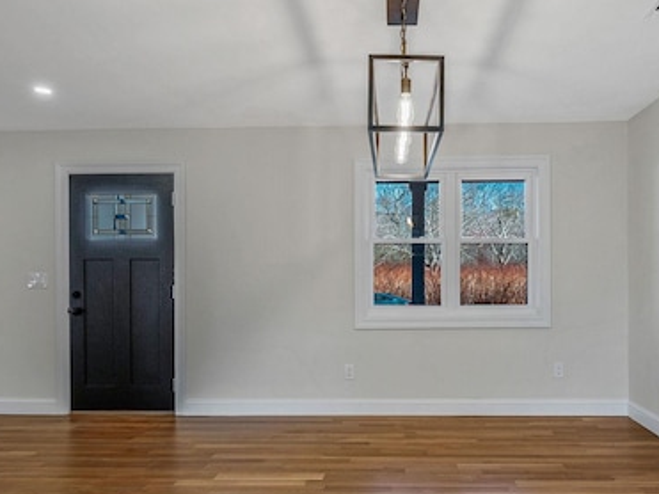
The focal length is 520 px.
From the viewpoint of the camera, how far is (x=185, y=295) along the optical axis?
4.54m

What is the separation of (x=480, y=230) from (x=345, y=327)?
143 centimetres

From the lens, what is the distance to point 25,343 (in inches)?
188

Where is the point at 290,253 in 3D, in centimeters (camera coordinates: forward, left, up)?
(445, 30, -7)

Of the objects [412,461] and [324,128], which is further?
[324,128]

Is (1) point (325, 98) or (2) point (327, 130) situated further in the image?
(2) point (327, 130)

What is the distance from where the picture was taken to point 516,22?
102 inches

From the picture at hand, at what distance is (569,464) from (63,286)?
4.26m

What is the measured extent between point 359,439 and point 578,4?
2.95 metres

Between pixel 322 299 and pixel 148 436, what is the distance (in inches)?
65.3

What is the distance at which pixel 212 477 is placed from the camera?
304cm

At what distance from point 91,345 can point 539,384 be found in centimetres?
384

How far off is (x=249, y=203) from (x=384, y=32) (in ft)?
7.07

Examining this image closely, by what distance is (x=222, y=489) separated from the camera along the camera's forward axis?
285cm

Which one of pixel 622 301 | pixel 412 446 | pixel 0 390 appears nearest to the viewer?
pixel 412 446

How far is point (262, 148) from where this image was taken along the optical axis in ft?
15.0

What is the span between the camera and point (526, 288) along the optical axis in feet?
13.8

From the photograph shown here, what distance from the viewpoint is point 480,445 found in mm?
3367

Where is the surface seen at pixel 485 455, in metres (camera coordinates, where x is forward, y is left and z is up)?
(3.15, -1.02, -1.36)

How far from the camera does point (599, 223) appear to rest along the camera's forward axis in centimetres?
407

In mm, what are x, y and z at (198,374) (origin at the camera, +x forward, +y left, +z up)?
(4476, 1078, -1087)

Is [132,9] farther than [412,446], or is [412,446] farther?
[412,446]

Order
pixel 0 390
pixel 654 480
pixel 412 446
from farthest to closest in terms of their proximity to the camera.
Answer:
pixel 0 390 > pixel 412 446 > pixel 654 480
